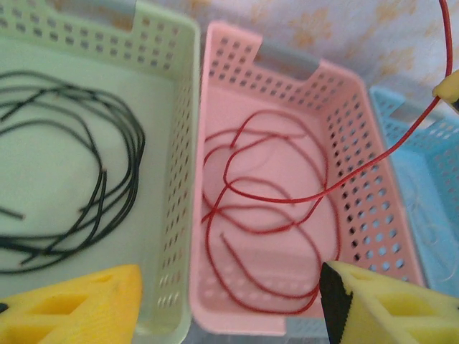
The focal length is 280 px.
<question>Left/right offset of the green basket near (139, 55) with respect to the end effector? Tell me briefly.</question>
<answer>Best guess: 0.102 meters left.</answer>
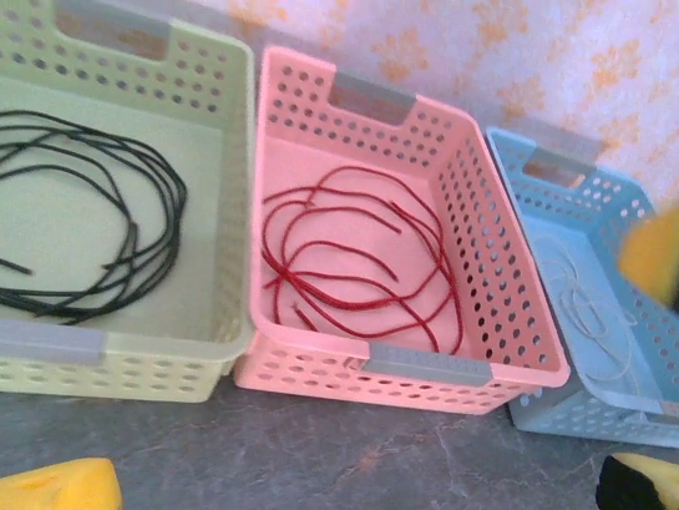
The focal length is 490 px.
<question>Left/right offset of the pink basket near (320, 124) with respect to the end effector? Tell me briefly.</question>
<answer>Best guess: 0.034 meters left.</answer>
